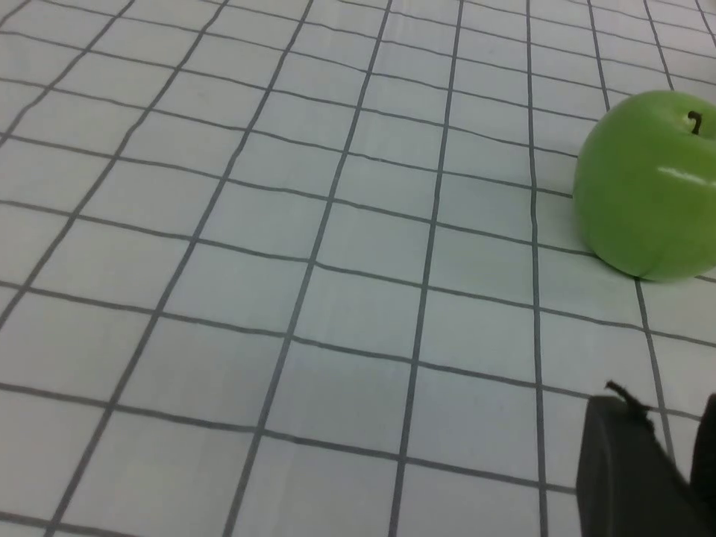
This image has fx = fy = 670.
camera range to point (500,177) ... 33.2 centimeters
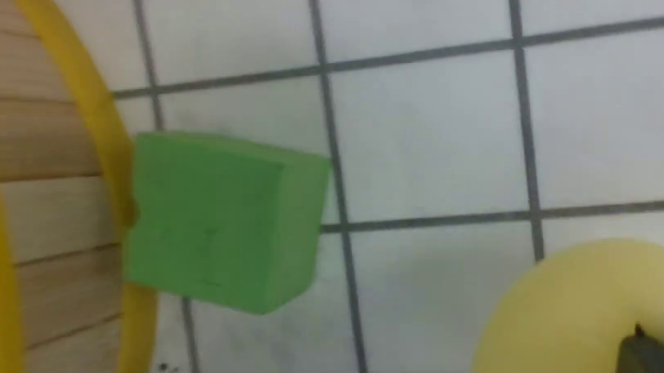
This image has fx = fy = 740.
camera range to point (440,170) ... 18.1 centimeters
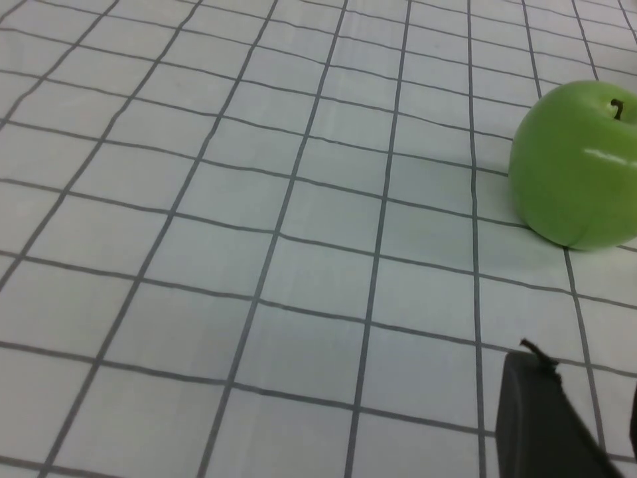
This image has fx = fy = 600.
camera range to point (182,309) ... 24.1 centimeters
